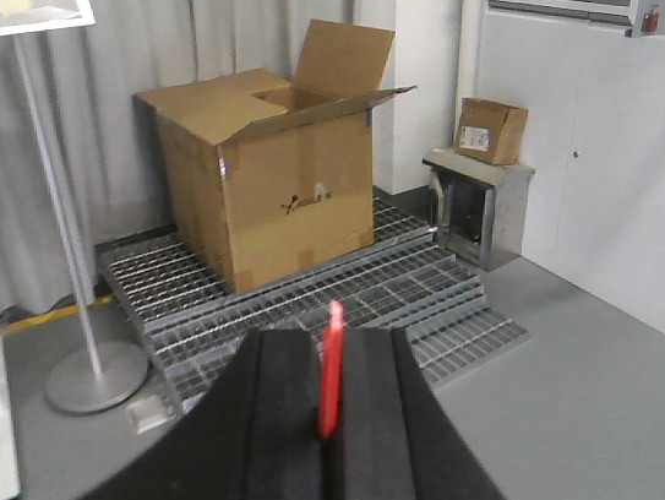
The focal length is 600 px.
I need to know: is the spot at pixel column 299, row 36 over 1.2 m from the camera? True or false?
True.
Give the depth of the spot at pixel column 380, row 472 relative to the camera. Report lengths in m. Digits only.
0.08
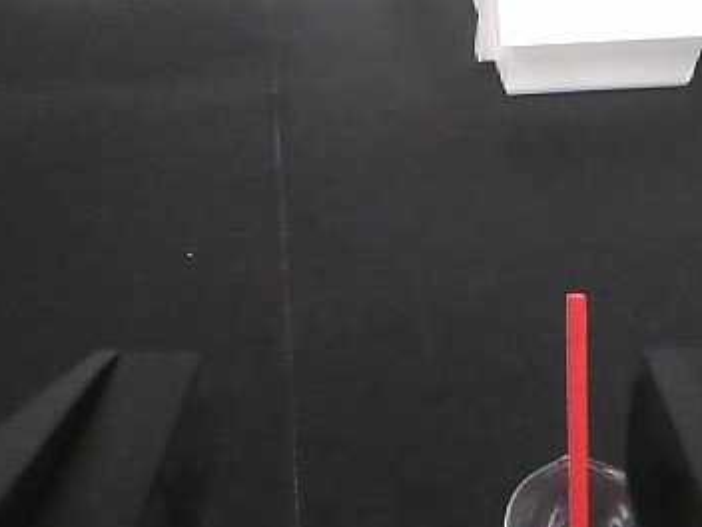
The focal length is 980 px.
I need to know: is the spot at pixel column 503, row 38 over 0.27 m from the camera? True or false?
True.
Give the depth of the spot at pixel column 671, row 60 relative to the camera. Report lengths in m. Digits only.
0.63
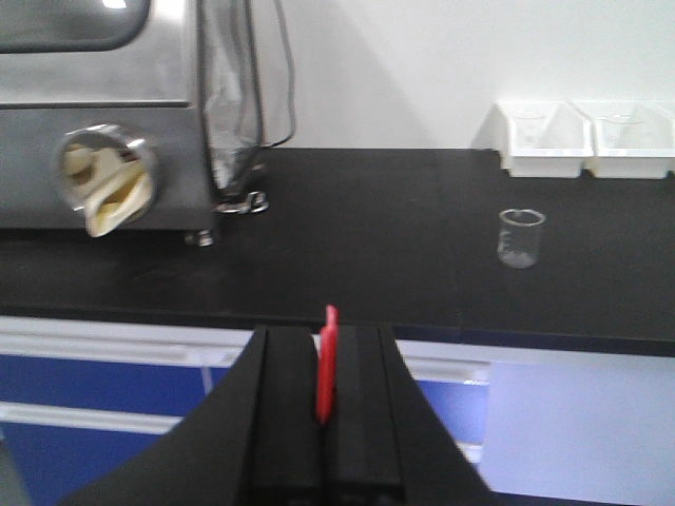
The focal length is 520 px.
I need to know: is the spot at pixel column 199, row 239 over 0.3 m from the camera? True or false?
True.
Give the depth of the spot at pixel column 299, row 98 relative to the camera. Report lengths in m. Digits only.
1.26
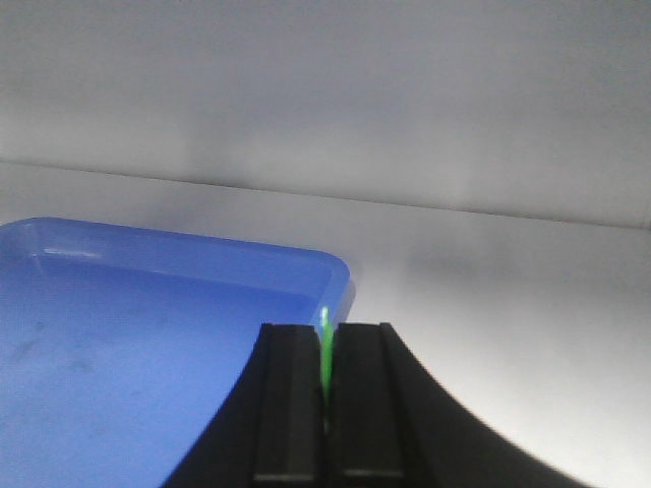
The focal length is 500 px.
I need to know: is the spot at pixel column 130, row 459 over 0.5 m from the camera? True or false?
False.
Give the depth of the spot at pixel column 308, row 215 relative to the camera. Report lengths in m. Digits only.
0.54
